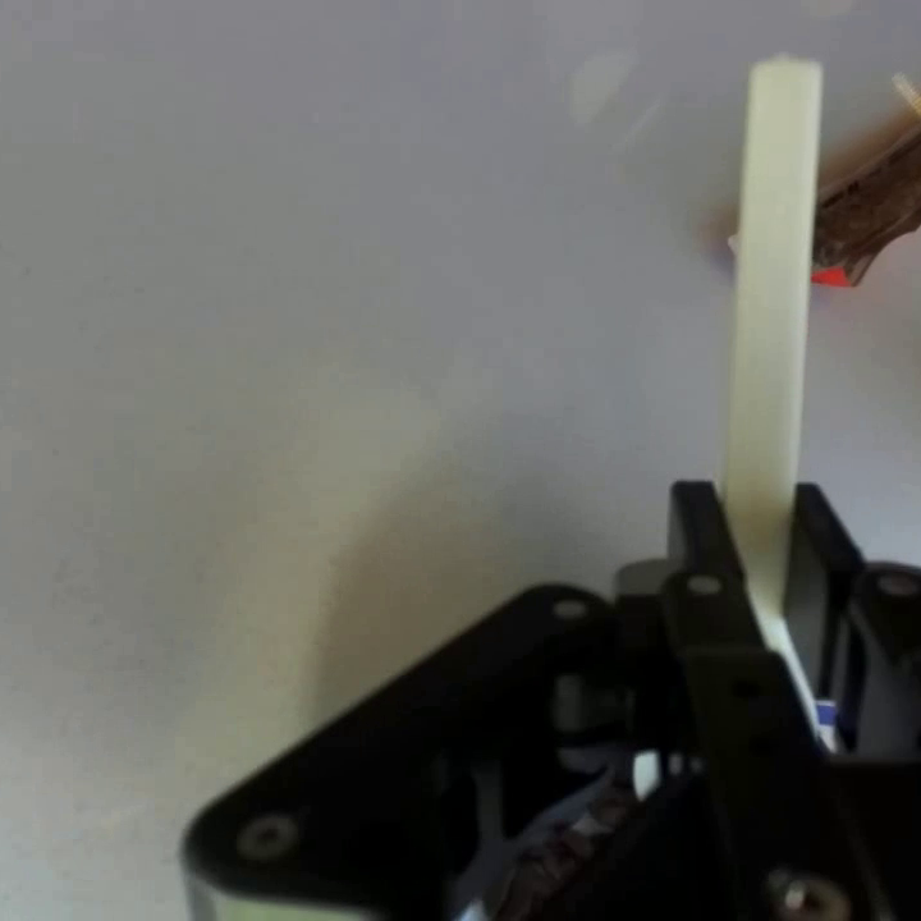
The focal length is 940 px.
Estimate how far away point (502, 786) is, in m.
0.10
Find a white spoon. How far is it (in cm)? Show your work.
Pixel: (777, 243)
Opposite edges: (730, 359), (805, 363)
Size in pixels = √((805 − 730)² + (363 − 359)²) = 75 px
Real size ≈ 1.3 cm
Distance from the camera = focal length × real size ÷ size in pixels = 940 × 1.3 ÷ 75 = 16.3 cm
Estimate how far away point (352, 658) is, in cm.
17.4
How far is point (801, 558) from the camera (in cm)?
15.3
